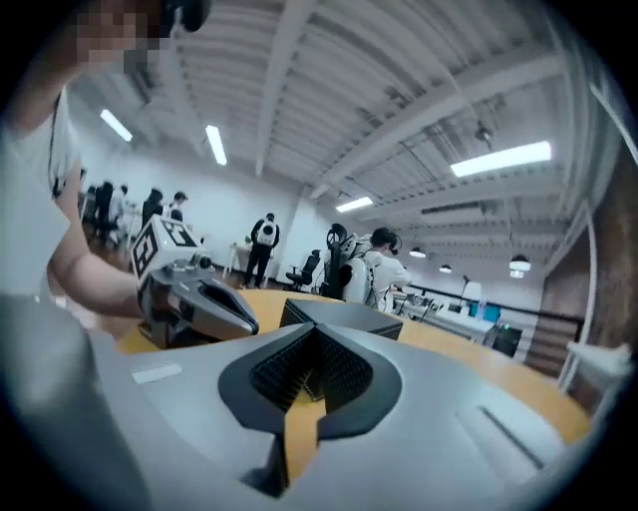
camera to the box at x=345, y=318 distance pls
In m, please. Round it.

0.23

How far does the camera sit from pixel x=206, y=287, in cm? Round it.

17

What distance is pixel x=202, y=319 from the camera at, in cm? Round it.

13

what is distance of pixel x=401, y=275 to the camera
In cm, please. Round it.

112

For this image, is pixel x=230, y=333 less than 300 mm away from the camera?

yes

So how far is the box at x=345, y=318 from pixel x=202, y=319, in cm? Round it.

20

